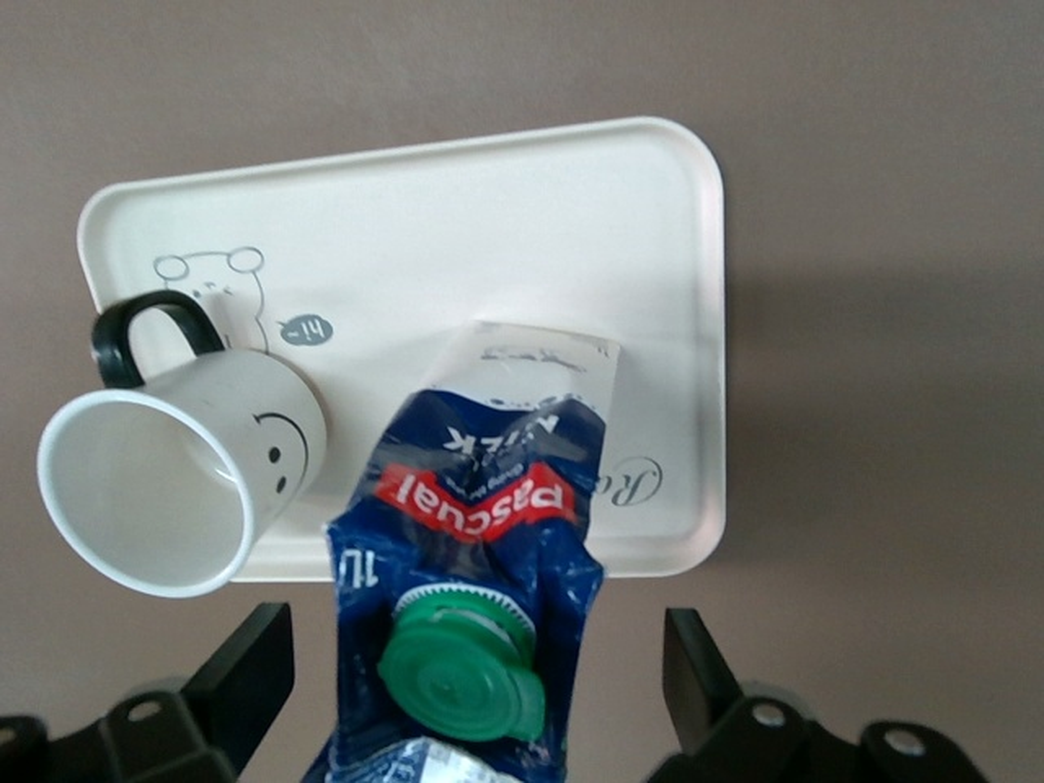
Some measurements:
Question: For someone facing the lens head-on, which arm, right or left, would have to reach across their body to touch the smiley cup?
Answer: Left.

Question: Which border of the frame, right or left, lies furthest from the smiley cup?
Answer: Right.

